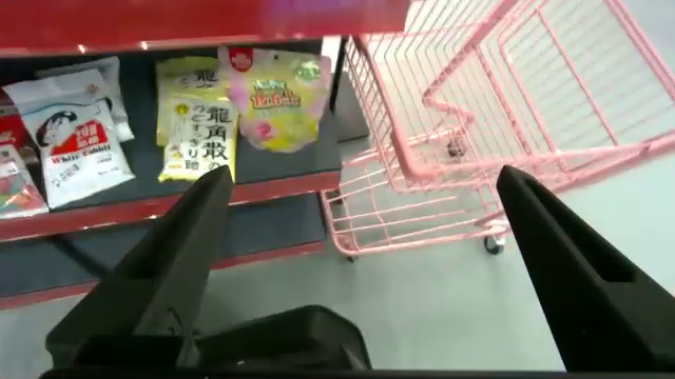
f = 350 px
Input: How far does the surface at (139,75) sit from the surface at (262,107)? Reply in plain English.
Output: It comes to 30.2 centimeters.
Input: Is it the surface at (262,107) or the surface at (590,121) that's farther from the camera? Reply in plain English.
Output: The surface at (590,121) is more distant.
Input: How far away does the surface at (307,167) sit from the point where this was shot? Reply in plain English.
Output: Around 67.1 centimeters.
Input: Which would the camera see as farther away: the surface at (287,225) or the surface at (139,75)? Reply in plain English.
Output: the surface at (287,225)
